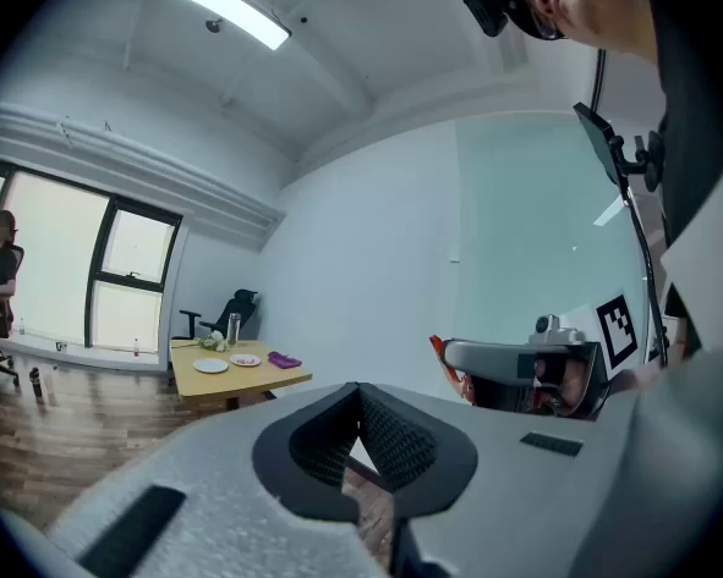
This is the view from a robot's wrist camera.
<question>What's the depth of pixel (x=345, y=309) in this frame?
Options: 0.847 m | 1.268 m</question>
<answer>1.268 m</answer>
<question>How big is the depth gap between pixel (x=319, y=299) and pixel (x=423, y=182)?
Options: 0.350 m | 0.538 m | 0.827 m</question>
<answer>0.350 m</answer>
<question>camera to pixel (x=350, y=350) distance pls
Options: 1.185 m | 6.552 m | 2.096 m | 3.705 m</question>
<answer>1.185 m</answer>
<question>Find the difference in distance from the camera, pixel (x=315, y=380) versus pixel (x=497, y=269).
Options: 0.404 m | 0.627 m</question>
<answer>0.627 m</answer>
